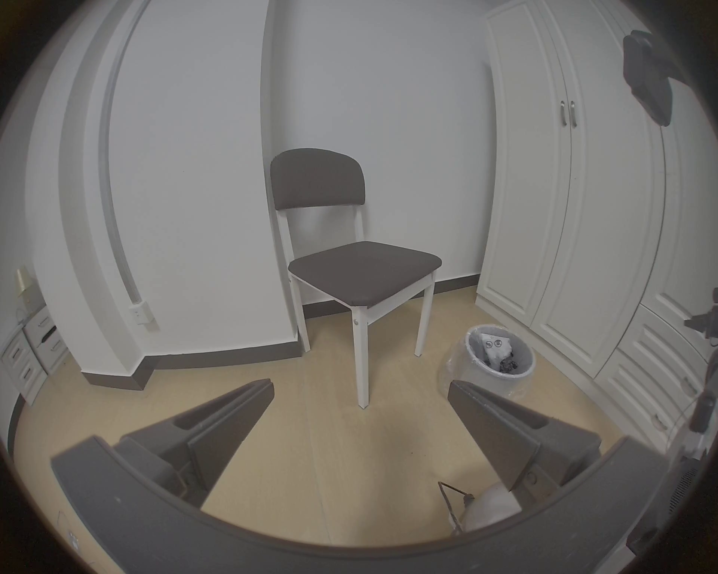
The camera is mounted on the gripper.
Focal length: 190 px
The spot at pixel (279, 406) is how far from the camera? Use a full sentence.
Along the camera's viewing axis, the spot at pixel (279, 406) is 58.3cm out.
Estimate how far from the lens the spot at pixel (423, 338) is. Use a full sentence.
The range from the camera to the spot at pixel (423, 338) is 74.0cm.
Can you tell how far the spot at pixel (465, 272) is from the camera? Use a full sentence.
The distance between the lens and the spot at pixel (465, 272) is 125.8cm.
